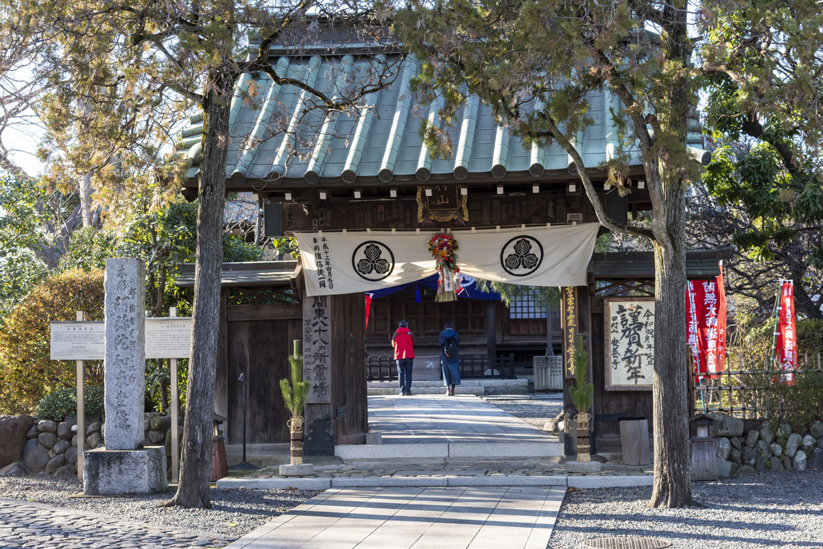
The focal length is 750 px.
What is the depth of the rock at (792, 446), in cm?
1023.4
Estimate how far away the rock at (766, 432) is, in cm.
1025.8
